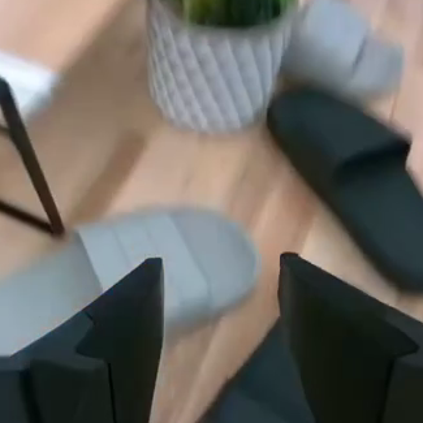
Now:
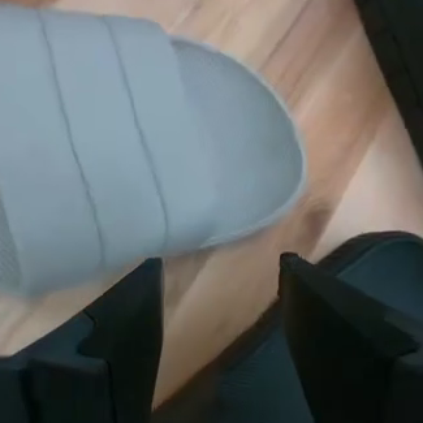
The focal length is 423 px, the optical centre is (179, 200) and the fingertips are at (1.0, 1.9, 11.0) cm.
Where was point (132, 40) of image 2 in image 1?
[152, 222]
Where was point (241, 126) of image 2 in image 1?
[218, 246]
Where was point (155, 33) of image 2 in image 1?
[162, 214]
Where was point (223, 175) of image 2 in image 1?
[213, 273]
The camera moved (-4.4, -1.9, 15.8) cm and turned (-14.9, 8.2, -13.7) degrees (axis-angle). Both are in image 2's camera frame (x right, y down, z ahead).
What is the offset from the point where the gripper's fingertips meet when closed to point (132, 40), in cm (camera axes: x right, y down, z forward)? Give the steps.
In image 1: (152, 222)
Lens distortion: small
Without the rotation = (152, 222) rotated by (14.9, -8.2, 13.7) degrees = (98, 96)
Shift in y = 96 − 40 = 56 px
Pixels from centre = 96 − 200 = -104 px
Depth = (focal length × move down − pixels from centre × move ahead) ÷ shift = (423 × (-1.9) − (-104) × 15.8) ÷ 56 = (-803.7 − (-1643.2)) ÷ 56 = 839.5 ÷ 56 = 15.0 cm
Right of the camera = (x − centre x) × depth ÷ focal length = (132 − 179) × 15.0 ÷ 423 = -1.7 cm
Down from the camera = (y − centre y) × depth ÷ focal length = (40 − 200) × 15.0 ÷ 423 = -5.7 cm
Offset = (right, down, depth) − fingertips = (-1.7, -5.7, 15.0) − (1.0, 1.9, 11.0) = (-2.7, -7.6, 4.0) cm
Between the fingers? no
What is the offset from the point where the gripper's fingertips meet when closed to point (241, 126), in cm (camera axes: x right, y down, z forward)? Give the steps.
In image 1: (218, 246)
Lens distortion: small
Without the rotation = (218, 246) rotated by (14.9, -8.2, 13.7) degrees = (159, 137)
Shift in x = 159 − 241 = -82 px
Pixels from centre = 159 − 179 = -20 px
Depth = (focal length × move right − pixels from centre × move ahead) ÷ shift = (423 × (-4.4) − (-20) × 15.8) ÷ (-82) = (-1861.2 − (-316)) ÷ (-82) = -1545.2 ÷ (-82) = 18.8 cm
Right of the camera = (x − centre x) × depth ÷ focal length = (241 − 179) × 18.8 ÷ 423 = 2.8 cm
Down from the camera = (y − centre y) × depth ÷ focal length = (126 − 200) × 18.8 ÷ 423 = -3.3 cm
Offset = (right, down, depth) − fingertips = (2.8, -3.3, 18.8) − (1.0, 1.9, 11.0) = (1.8, -5.2, 7.8) cm
Between the fingers? no
